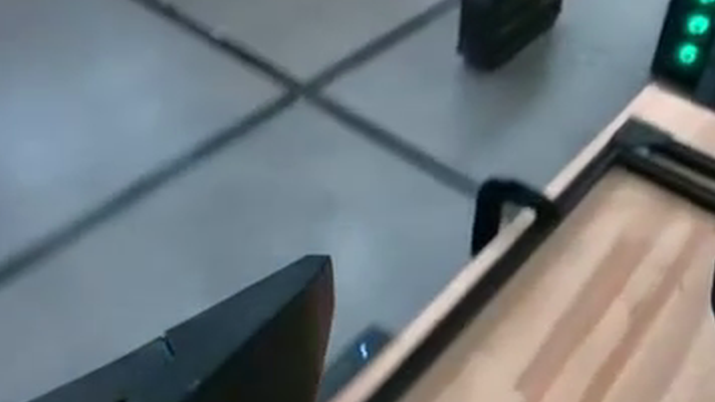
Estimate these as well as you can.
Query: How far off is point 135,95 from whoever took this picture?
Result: 237.0 centimeters
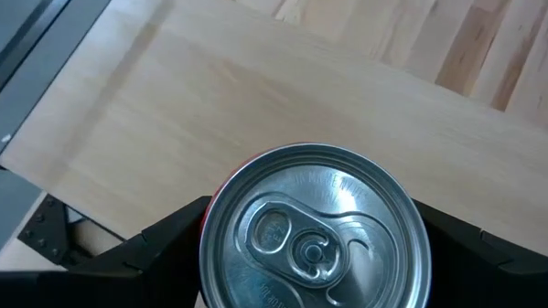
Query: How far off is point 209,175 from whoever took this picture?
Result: 20.8 centimeters
